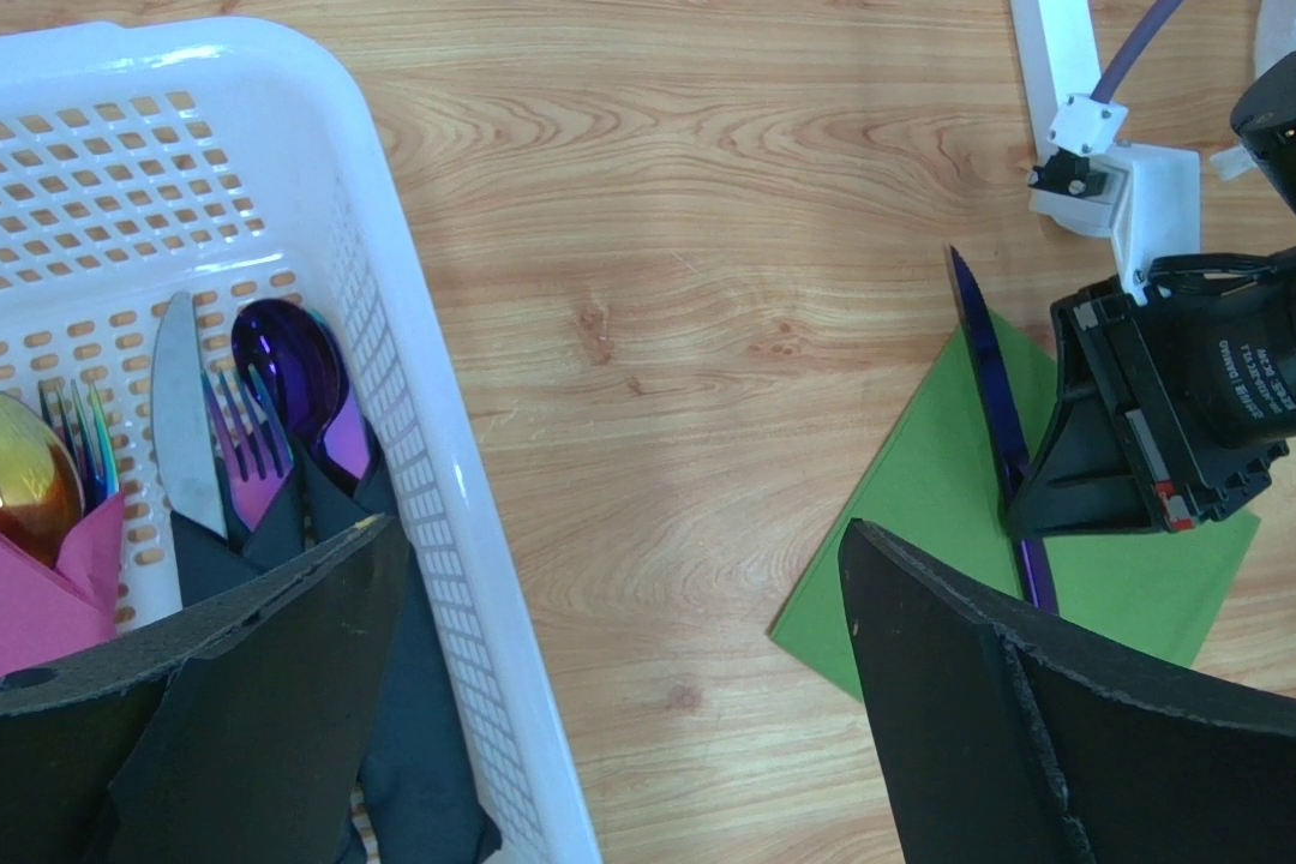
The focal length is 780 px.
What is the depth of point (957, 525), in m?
0.38
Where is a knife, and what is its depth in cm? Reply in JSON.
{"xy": [179, 415], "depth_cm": 31.0}
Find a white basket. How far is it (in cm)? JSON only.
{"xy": [100, 166], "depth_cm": 25.7}
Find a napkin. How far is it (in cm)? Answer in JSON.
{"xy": [41, 610], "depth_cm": 28.1}
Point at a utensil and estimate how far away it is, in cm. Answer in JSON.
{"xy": [15, 469], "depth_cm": 27.8}
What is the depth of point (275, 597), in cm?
10.0
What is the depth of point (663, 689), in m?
0.35
